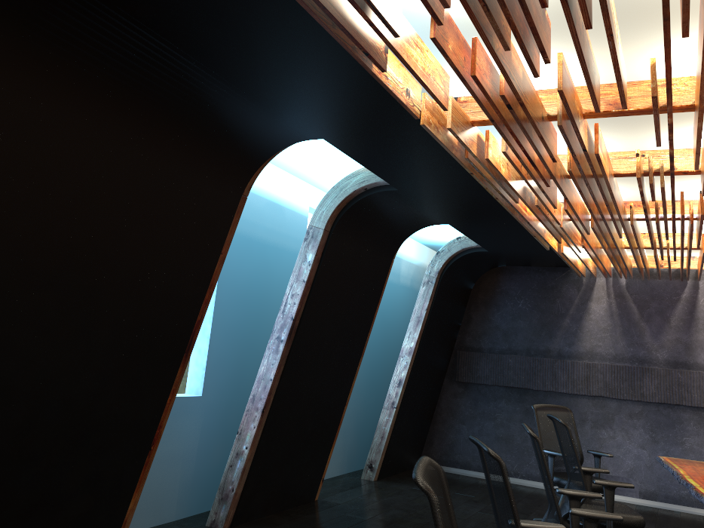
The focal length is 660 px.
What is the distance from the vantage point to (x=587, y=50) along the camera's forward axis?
9.62 feet

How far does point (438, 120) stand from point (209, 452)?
4.19m

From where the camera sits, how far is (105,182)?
3.78 meters

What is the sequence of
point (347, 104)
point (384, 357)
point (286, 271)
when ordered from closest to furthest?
point (347, 104)
point (286, 271)
point (384, 357)

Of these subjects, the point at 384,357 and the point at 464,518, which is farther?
the point at 384,357

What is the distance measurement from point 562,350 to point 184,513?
583cm

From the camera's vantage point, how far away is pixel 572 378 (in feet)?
31.9

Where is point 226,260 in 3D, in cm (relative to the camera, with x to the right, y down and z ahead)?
(-128, -4, 677)

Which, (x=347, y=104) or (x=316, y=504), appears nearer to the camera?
(x=347, y=104)

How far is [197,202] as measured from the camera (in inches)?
177

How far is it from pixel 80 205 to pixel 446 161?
2.62m

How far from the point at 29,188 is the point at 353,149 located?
7.52ft

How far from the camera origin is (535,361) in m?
9.98

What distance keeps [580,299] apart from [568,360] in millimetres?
884

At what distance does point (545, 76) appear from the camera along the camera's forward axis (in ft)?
14.8

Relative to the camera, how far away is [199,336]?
6.65 meters

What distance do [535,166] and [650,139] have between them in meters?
1.81

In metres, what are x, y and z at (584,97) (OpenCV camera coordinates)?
(1.41, -1.00, 3.93)

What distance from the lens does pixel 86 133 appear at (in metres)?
3.56

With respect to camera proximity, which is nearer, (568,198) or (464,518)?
(568,198)

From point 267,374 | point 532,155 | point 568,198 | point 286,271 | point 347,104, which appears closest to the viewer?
point 347,104

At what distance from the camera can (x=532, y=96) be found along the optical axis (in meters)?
3.60

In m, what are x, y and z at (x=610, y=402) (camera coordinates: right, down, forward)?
(3.55, 1.87, 9.51)
